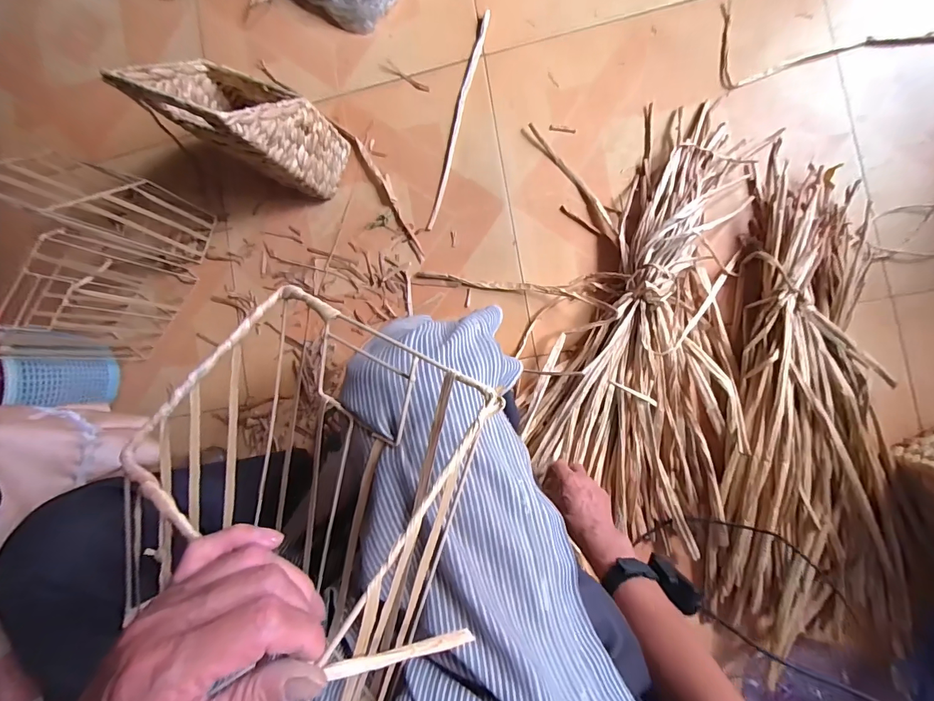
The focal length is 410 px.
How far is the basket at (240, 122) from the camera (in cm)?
70.2
